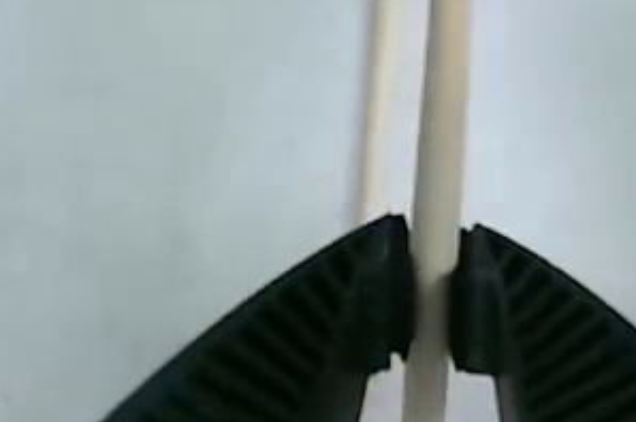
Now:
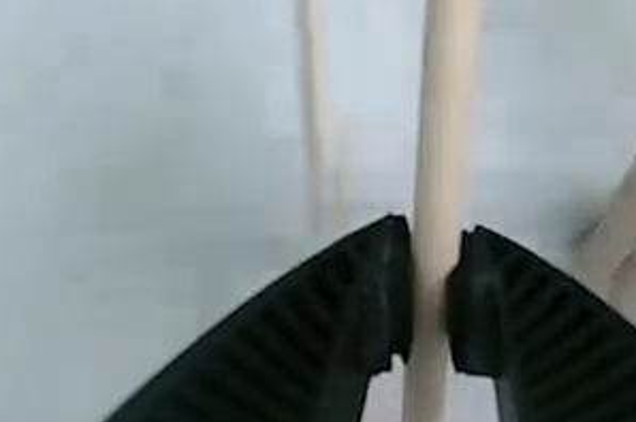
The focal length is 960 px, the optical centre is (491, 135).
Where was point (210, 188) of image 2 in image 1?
[209, 251]
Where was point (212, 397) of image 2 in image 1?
on the gripper
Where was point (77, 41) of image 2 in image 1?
[64, 9]
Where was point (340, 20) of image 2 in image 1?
[408, 36]
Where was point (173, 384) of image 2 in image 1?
on the gripper
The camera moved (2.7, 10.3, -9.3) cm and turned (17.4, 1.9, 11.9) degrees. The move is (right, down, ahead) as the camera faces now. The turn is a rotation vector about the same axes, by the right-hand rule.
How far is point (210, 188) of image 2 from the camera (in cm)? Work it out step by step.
Same point in image 1: (209, 251)
Lens distortion: small
With the camera's turn undone = (209, 251) rotated by (-17.4, -1.9, -11.9) degrees = (210, 638)
Shift in y = 638 - 188 = 450 px
Pixels from centre = 638 - 135 = 503 px
Depth = (focal length * move down - pixels from centre * move ahead) / shift = (960 * 10.3 - 503 * (-9.3)) / 450 = (9888 - (-4677.9)) / 450 = 14565.9 / 450 = 32.4 cm
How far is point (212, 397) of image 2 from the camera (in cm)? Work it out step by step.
Same point in image 1: it moves with the camera, so can't triangulate
Depth ≈ 10.0 cm
